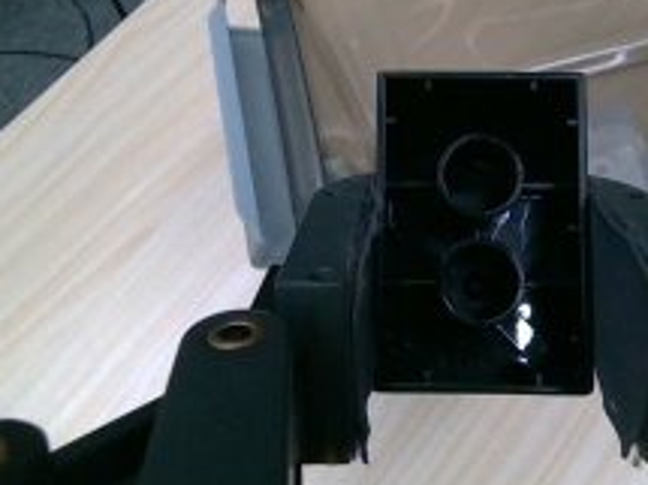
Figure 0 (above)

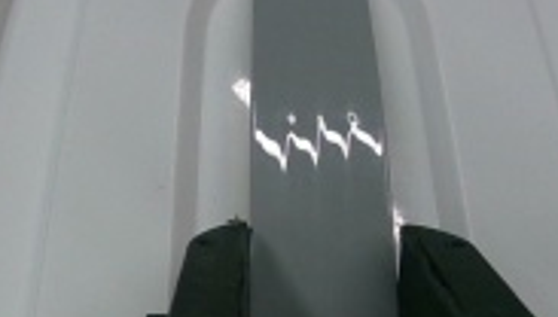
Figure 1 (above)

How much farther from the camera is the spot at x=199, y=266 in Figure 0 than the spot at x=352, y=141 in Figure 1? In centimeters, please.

20.2 centimeters

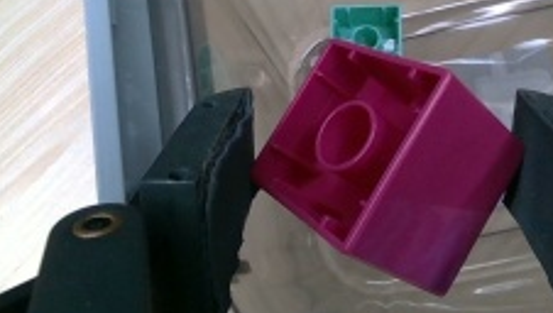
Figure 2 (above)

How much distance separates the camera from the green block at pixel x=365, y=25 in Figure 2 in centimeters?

22.9 centimeters

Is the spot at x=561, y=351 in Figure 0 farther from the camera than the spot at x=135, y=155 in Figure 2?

no

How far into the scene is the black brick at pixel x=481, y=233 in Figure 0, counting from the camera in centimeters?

9.7 centimeters

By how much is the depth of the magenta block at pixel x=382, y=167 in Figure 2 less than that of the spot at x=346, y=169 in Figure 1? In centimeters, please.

3.3 centimeters

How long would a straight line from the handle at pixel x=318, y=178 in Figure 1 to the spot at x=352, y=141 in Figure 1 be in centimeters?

1.1 centimeters

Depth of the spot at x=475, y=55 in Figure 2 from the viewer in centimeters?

24.3 centimeters

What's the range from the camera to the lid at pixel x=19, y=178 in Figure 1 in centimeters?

14.9 centimeters

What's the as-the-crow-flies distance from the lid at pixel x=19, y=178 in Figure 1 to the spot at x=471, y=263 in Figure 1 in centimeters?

10.4 centimeters

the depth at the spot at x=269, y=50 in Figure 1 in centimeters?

14.5 centimeters

